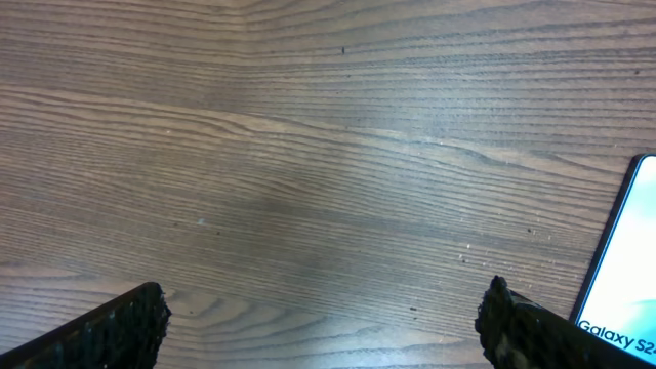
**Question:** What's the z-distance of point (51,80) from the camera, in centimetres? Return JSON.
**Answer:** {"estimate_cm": 29.7}

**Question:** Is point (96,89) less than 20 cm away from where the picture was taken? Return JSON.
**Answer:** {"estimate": false}

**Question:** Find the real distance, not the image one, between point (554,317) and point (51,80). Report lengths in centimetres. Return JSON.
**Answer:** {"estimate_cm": 39.4}

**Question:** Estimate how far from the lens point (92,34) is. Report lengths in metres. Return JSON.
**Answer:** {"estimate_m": 0.292}

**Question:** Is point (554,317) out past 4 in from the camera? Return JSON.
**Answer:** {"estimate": false}

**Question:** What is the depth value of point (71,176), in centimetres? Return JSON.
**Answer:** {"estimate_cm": 30.0}

